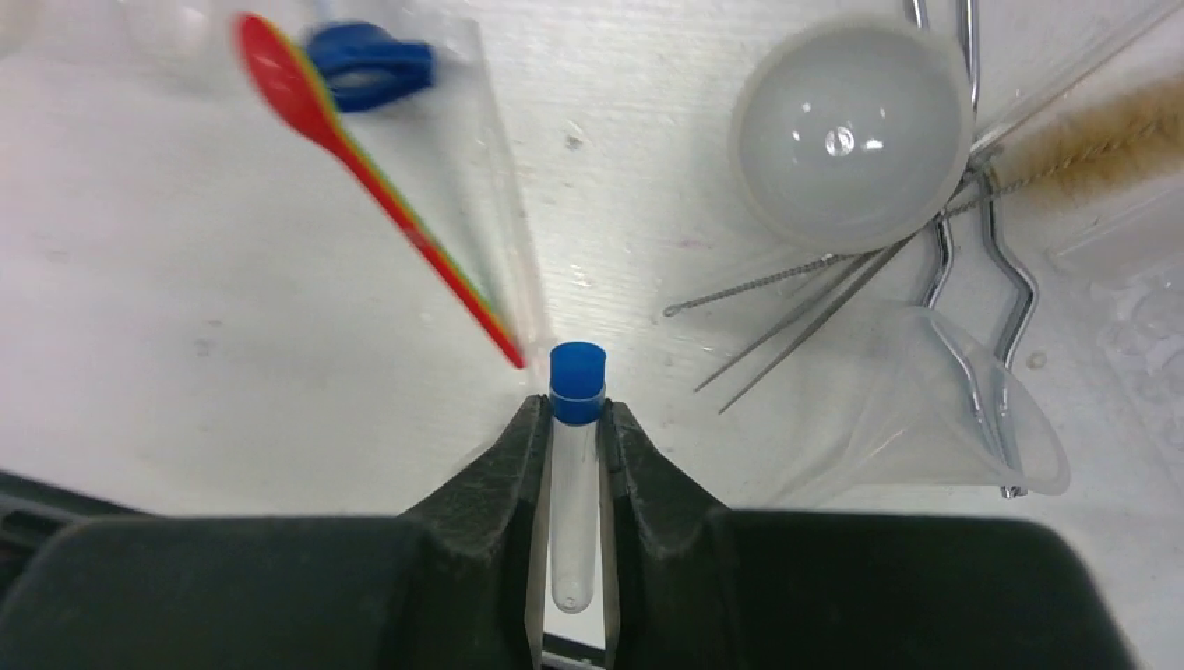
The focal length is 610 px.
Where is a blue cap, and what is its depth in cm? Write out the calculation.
Position in the image: (577, 380)
Opposite edges: (578, 341), (578, 423)
Span in the image = 423 - 341 = 82 px
True span ~ 1.8 cm
Distance from the camera = focal length * true span / span in the image = 610 * 1.8 / 82 = 13.4 cm
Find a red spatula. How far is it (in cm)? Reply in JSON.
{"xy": [376, 182], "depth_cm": 19.4}
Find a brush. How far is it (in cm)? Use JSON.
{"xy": [1075, 147], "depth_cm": 16.8}
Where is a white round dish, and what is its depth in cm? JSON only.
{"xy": [852, 133], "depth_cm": 17.7}
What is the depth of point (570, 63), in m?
0.204
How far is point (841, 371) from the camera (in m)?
0.216
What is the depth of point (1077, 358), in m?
0.197
